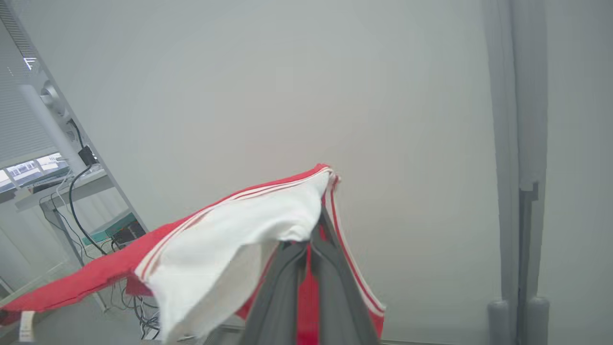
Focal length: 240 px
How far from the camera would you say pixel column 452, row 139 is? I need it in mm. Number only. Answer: 377
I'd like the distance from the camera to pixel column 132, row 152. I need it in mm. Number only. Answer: 603
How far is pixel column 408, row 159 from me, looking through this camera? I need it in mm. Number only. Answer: 414
